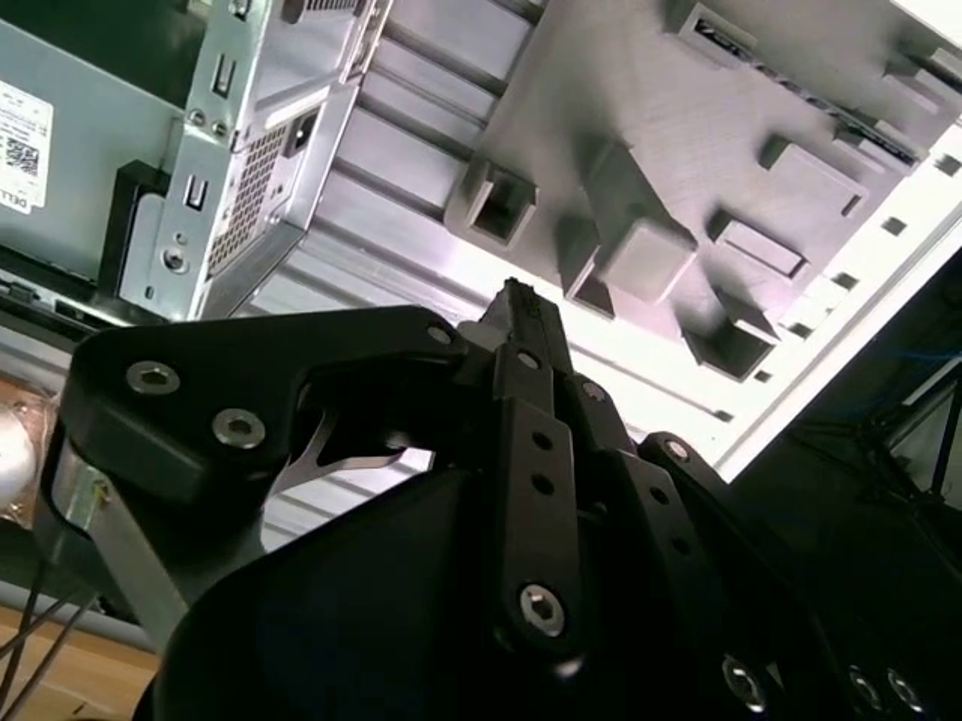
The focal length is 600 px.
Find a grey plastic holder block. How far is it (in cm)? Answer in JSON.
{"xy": [800, 171], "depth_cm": 31.8}
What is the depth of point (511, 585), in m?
0.067
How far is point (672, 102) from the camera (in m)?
0.314
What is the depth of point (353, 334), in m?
0.106
